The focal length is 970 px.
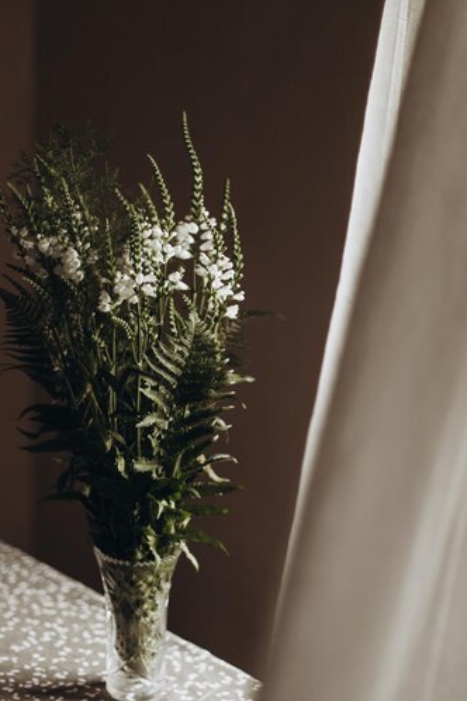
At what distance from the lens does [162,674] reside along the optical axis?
1.33 metres

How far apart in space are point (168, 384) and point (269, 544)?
126 centimetres

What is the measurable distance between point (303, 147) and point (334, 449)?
5.91 ft

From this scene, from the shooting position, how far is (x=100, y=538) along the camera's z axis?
1280 millimetres

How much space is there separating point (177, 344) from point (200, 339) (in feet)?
0.09

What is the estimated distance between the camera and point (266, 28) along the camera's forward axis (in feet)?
7.46

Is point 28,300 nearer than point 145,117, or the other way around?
point 28,300

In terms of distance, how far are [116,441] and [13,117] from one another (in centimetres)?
204

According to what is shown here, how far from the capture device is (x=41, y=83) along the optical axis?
302cm

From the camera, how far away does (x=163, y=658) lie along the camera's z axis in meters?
1.33

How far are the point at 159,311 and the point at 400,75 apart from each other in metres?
0.60

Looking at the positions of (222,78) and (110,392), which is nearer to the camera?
(110,392)

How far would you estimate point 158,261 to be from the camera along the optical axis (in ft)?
3.94

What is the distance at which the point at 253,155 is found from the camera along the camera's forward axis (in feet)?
7.69

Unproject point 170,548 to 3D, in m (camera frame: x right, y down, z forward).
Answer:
(-0.08, 0.26, 1.27)

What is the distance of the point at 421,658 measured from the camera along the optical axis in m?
0.53

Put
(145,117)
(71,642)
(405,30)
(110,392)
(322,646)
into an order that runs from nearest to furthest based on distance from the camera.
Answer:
(322,646)
(405,30)
(110,392)
(71,642)
(145,117)

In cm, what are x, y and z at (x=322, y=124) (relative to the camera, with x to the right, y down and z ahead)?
(20, -51, 217)

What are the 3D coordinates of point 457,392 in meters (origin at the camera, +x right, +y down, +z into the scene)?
(0.11, 0.02, 0.49)

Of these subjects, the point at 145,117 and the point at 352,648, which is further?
the point at 145,117

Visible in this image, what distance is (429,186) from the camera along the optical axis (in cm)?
49

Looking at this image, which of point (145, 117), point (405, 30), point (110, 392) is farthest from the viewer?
point (145, 117)

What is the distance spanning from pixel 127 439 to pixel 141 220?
282 mm
